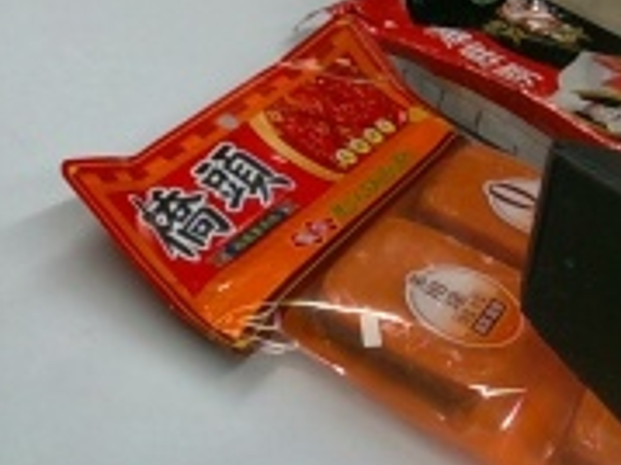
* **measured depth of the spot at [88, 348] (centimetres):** 21.9
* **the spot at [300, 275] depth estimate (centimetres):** 24.2
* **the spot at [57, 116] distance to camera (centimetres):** 30.9
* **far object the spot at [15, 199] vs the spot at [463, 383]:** spot at [15, 199]
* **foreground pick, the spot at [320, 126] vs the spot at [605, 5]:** spot at [320, 126]
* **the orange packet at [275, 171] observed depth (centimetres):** 29.1
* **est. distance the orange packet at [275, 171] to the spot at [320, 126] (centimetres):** 4.0
